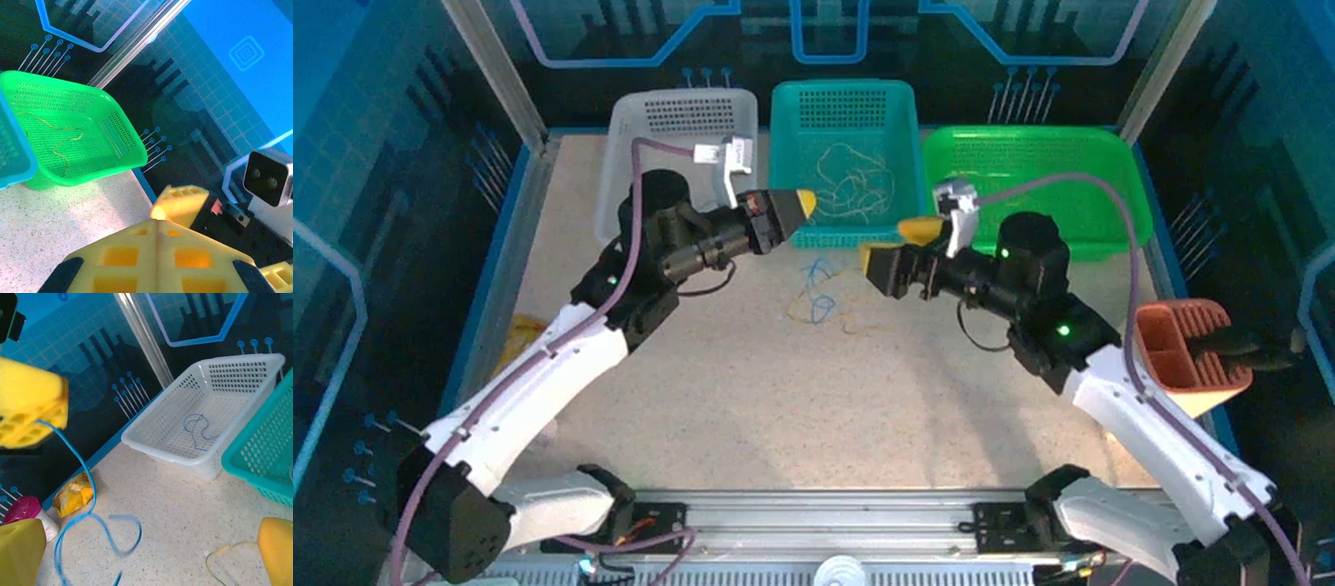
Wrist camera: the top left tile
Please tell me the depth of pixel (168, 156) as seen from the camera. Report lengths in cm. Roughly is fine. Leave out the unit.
78
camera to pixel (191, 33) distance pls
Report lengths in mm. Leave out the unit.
710
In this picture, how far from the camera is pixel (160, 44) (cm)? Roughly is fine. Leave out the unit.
76
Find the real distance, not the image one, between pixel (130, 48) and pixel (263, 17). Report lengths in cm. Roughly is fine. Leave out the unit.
40
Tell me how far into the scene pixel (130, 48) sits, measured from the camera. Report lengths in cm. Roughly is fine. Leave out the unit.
78
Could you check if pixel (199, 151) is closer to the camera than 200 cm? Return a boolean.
true
